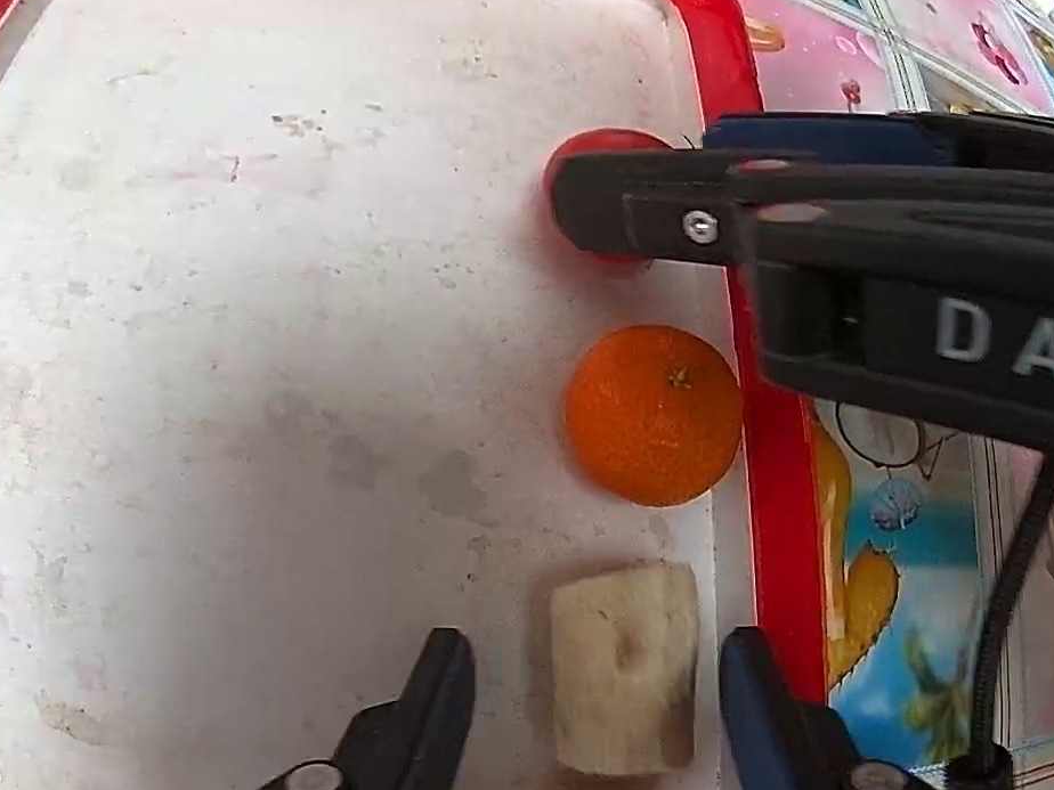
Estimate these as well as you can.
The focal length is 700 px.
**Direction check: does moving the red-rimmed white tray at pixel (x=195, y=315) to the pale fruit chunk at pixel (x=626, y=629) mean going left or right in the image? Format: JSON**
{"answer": "right"}

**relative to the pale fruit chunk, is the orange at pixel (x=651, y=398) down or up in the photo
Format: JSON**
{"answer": "up"}

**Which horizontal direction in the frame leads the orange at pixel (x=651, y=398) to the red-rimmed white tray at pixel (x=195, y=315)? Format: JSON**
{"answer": "left"}

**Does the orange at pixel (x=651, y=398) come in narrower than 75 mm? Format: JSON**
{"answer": true}

